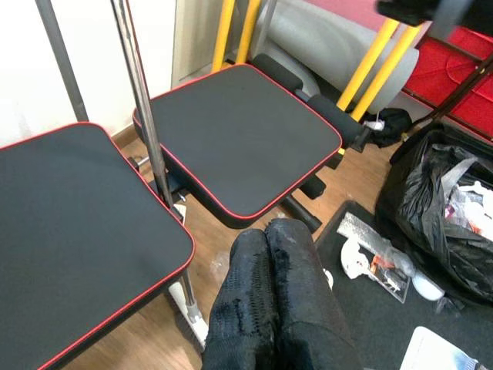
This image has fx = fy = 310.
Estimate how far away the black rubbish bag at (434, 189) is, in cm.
95.6
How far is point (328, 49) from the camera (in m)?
1.035
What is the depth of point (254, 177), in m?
0.469
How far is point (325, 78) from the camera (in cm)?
113.7
